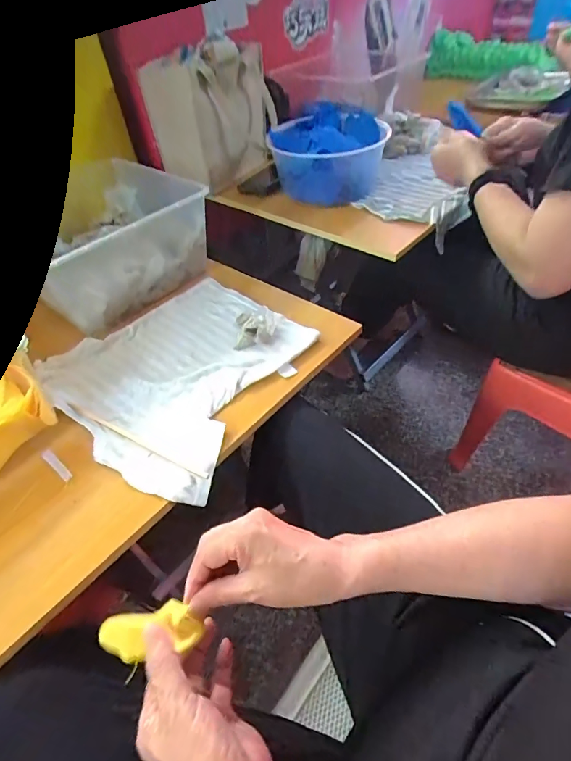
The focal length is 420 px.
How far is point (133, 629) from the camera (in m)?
0.32
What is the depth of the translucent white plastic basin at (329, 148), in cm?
81.2
